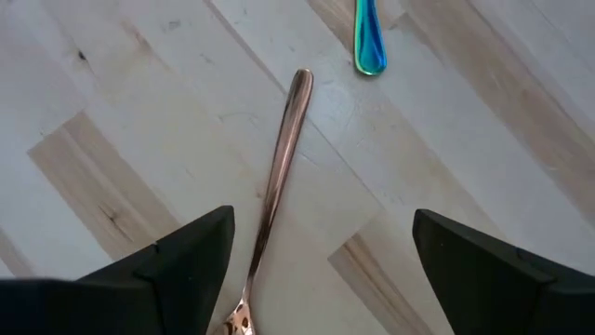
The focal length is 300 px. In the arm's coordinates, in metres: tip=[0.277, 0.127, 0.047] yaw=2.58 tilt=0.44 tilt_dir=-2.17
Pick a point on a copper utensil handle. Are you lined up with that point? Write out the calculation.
Copper utensil handle: pixel (280, 167)
Where the gripper would land: (315, 211)
Error right in the image ≈ -0.020 m
Error up in the image ≈ 0.024 m
Image right, in the arm's axes = (cos(yaw), sin(yaw)) = (cos(2.58), sin(2.58)) = (-0.846, 0.533)
Image up, in the arm's axes = (-sin(yaw), cos(yaw)) = (-0.533, -0.846)
Move = error right × image right + error up × image up = -0.020 × (-0.846, 0.533) + 0.024 × (-0.533, -0.846) = (0.004, -0.031) m
Goal = tip + move = (0.277, 0.127) + (0.004, -0.031) = (0.281, 0.096) m
Distance to move = √(0.004² + (-0.031)²) = 0.031 m
Lined up (within 0.02 m)? 0.031 ≥ 0.02, so no
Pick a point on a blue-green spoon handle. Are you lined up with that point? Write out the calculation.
Blue-green spoon handle: pixel (369, 42)
Where the gripper would land: (315, 211)
Error right in the image ≈ 0.031 m
Error up in the image ≈ 0.097 m
Image right, in the arm's axes = (cos(yaw), sin(yaw)) = (cos(2.58), sin(2.58)) = (-0.846, 0.533)
Image up, in the arm's axes = (-sin(yaw), cos(yaw)) = (-0.533, -0.846)
Move = error right × image right + error up × image up = 0.031 × (-0.846, 0.533) + 0.097 × (-0.533, -0.846) = (-0.078, -0.066) m
Goal = tip + move = (0.277, 0.127) + (-0.078, -0.066) = (0.199, 0.061) m
Distance to move = √((-0.078)² + (-0.066)²) = 0.102 m
Lined up (within 0.02 m)? 0.102 ≥ 0.02, so no
